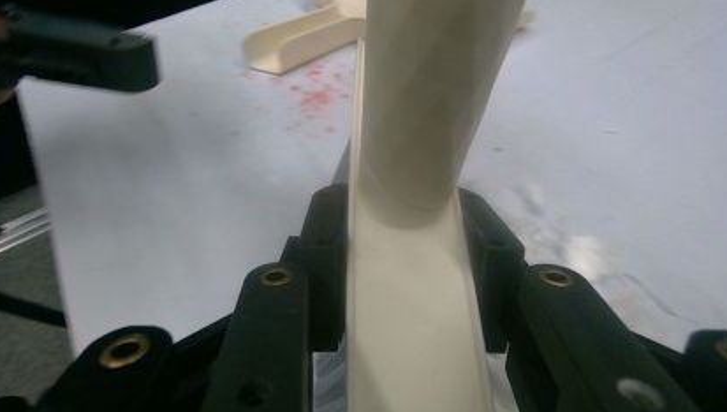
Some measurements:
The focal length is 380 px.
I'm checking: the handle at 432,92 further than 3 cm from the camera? Yes.
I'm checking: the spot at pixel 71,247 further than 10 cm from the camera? Yes.
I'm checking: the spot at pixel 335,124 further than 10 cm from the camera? Yes.
